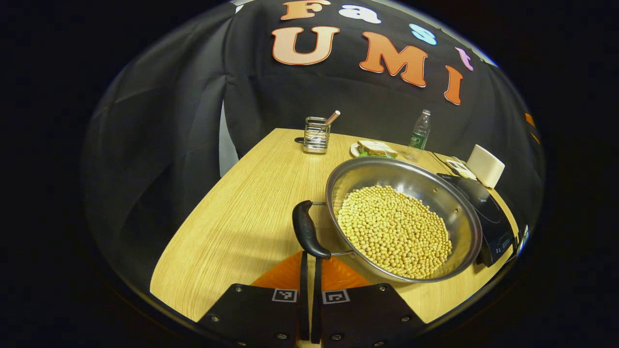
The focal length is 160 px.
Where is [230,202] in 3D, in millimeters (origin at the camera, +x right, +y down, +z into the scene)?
(-143, 53, 250)

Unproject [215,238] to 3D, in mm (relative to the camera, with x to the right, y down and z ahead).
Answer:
(-137, 102, 178)

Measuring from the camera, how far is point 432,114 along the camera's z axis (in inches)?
22.27

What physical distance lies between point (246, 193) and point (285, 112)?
23.39 inches

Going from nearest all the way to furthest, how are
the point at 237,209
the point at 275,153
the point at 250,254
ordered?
1. the point at 250,254
2. the point at 237,209
3. the point at 275,153

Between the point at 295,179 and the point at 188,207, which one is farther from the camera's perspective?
the point at 188,207

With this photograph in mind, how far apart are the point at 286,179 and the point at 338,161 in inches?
6.66

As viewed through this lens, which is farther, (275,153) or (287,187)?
(275,153)

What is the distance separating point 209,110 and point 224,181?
0.476 m

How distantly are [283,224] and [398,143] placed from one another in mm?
791

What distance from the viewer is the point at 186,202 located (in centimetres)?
53.6

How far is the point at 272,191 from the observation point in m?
0.292

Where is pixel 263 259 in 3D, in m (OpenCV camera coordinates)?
(-0.060, 0.121, 0.166)

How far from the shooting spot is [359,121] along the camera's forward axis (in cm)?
69.3

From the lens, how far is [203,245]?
16.1cm

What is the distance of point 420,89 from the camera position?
1.627 ft

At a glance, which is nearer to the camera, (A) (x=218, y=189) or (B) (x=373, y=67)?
(A) (x=218, y=189)

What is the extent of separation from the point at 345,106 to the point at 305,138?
376mm

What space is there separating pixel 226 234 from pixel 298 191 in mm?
165

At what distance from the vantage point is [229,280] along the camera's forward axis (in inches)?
4.99

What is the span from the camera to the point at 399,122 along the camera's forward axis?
2.143 feet

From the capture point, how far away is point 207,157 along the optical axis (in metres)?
0.588

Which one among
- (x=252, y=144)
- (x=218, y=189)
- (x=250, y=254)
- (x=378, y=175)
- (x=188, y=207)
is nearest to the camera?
(x=250, y=254)
